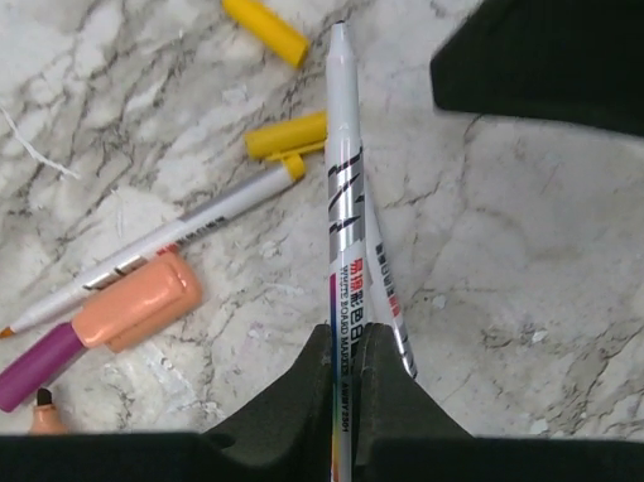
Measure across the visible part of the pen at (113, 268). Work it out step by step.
Physical size ≈ 13.3 cm
Edges: (0, 332), (303, 163)
Size in pixels = √((303 − 0)² + (332 − 163)²) = 347 px
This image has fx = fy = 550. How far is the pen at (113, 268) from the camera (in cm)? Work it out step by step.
Depth = focal length × physical size ÷ size in pixels = 550 × 13.3 ÷ 347 = 21.1 cm
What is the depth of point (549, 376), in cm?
23.3
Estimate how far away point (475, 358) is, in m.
0.230
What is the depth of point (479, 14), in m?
0.100
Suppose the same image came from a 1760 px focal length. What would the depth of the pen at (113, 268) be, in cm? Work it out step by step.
Depth = focal length × physical size ÷ size in pixels = 1760 × 13.3 ÷ 347 = 67.5 cm
